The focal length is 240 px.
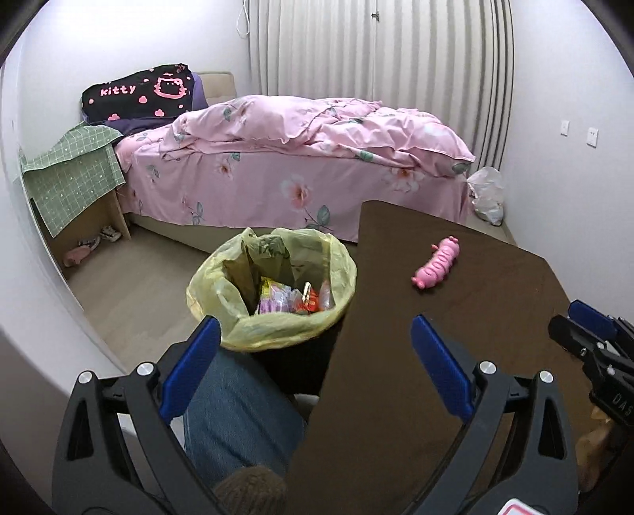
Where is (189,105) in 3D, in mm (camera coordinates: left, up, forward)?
(1032, 1213, 1548)

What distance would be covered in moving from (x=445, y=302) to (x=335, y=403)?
0.21 m

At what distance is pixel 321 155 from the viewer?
636 millimetres

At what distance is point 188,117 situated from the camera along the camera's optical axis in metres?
0.77

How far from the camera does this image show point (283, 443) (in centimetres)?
21.1

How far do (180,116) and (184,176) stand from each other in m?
0.28

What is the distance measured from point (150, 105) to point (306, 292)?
1874 millimetres

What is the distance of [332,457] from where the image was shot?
152mm

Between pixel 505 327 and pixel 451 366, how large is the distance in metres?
0.32

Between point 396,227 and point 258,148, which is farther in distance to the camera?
point 258,148

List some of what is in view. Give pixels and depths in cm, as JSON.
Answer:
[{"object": "bin", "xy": [222, 285], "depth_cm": 33.9}]

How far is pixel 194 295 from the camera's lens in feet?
1.12

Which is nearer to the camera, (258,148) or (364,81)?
(258,148)

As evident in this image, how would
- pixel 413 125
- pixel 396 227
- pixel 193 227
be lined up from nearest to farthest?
pixel 396 227, pixel 413 125, pixel 193 227

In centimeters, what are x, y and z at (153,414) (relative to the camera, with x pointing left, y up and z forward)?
(4.5, -4.5, 4.5)

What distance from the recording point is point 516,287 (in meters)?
0.35

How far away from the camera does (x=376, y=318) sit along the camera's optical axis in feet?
0.92

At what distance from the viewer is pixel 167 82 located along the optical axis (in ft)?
4.33
